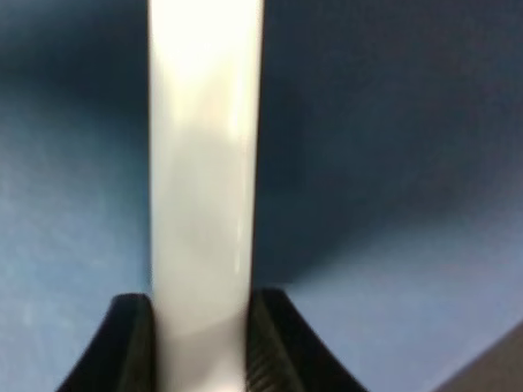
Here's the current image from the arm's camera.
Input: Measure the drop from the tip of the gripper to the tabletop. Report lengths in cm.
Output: 1.6 cm
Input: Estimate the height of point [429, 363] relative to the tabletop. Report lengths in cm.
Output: 0.0 cm
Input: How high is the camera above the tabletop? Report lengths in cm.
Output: 12.2 cm
